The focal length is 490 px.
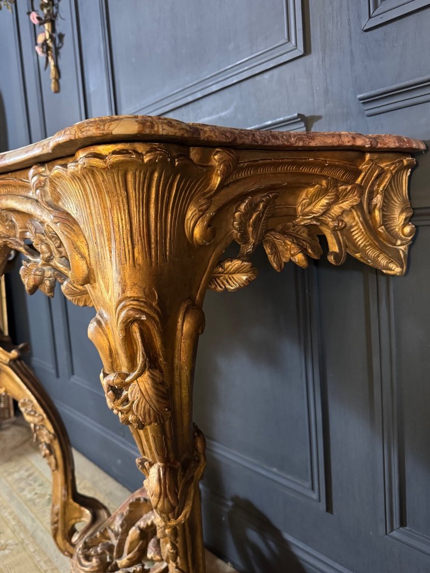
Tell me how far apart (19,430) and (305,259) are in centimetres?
217

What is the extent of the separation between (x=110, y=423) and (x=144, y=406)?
1.45 metres

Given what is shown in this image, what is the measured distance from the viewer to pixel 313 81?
1.03m

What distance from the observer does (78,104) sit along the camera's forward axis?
5.89 feet

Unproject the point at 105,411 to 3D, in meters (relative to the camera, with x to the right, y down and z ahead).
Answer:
(-0.45, 0.51, 2.01)

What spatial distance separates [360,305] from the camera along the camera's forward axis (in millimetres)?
1020

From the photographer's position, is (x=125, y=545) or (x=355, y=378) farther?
(x=125, y=545)

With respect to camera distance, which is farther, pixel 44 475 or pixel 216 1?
pixel 44 475

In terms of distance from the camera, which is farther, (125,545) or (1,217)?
(125,545)

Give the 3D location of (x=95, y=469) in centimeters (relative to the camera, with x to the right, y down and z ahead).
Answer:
(-51, 78, 208)

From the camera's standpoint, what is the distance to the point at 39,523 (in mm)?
1658

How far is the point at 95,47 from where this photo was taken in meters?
1.63

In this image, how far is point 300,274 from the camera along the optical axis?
112 cm

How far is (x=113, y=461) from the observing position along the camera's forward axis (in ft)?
6.49

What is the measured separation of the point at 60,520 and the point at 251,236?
1.07 m

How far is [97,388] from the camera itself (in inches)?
80.5

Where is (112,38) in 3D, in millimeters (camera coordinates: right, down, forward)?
(-323, -783, 1543)

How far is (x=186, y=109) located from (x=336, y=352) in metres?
0.76

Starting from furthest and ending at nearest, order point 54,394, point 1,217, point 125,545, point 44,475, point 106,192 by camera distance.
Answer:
point 54,394
point 44,475
point 125,545
point 1,217
point 106,192

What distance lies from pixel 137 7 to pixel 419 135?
0.97m

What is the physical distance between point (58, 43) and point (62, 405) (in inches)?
62.6

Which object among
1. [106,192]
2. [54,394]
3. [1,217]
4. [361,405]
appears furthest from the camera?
[54,394]

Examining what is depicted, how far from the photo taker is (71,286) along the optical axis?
0.74m
